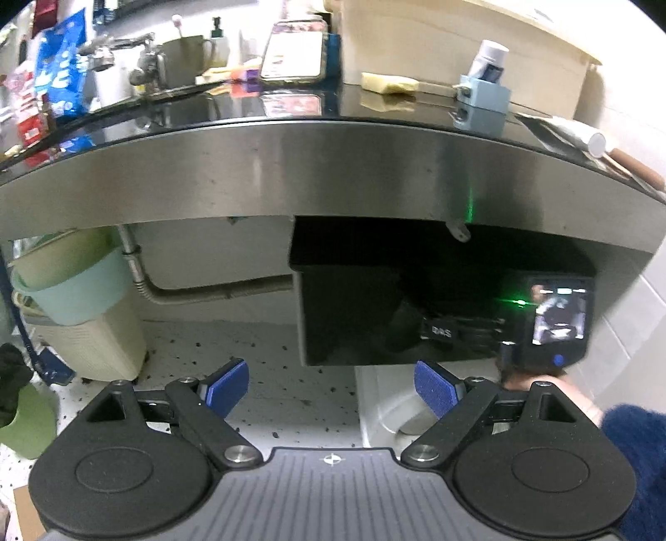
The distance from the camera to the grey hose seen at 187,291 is 62.2 cm.
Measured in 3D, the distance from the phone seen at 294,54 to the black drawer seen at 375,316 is 35.9 cm.
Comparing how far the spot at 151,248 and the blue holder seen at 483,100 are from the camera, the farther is the spot at 151,248.
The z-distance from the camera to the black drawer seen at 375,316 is 38.9 cm.
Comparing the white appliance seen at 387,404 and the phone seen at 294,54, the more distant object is the white appliance.
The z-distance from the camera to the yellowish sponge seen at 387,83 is 26.2 cm.
